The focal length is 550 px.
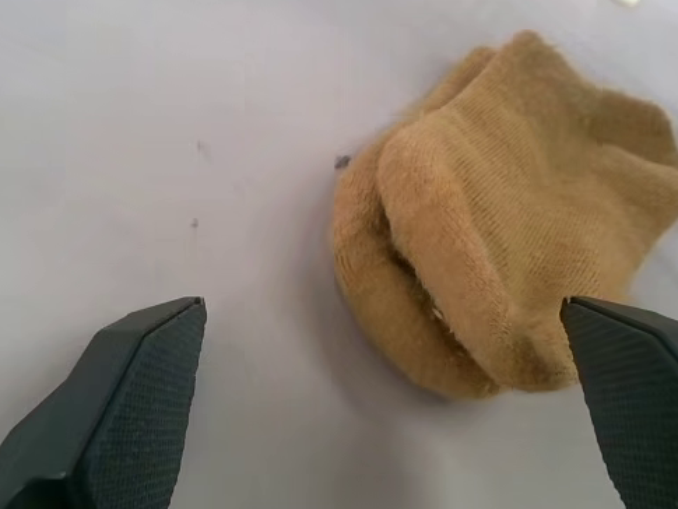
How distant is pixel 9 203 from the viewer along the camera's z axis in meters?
0.107

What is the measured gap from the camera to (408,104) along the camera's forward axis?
0.187 metres

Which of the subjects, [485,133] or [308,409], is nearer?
[308,409]

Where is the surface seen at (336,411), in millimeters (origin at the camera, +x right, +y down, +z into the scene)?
(0, 31, 109)

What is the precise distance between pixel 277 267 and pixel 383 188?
0.100 feet

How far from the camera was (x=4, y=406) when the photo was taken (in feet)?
0.279

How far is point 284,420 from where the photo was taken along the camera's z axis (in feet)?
0.341

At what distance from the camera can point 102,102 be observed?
0.133m

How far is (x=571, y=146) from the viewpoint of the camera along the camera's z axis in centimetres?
18.8

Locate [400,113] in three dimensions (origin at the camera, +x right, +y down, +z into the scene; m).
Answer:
(0.020, -0.045, 0.181)

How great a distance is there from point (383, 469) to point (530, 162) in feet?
0.353

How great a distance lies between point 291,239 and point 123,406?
0.069 metres

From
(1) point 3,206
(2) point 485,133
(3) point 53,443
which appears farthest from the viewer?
(2) point 485,133

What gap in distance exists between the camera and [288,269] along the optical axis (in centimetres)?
12.4

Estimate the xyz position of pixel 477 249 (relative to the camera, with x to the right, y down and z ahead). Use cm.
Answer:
(2.9, -0.1, 11.7)

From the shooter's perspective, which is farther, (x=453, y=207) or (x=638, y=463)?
(x=453, y=207)

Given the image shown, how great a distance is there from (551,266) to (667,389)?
67mm

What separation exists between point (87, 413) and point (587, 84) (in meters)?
0.195

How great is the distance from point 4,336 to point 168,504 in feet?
0.136

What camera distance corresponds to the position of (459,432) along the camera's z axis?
11.5 centimetres

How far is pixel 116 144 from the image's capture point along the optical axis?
0.127 metres

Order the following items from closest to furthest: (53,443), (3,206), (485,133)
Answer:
(53,443), (3,206), (485,133)
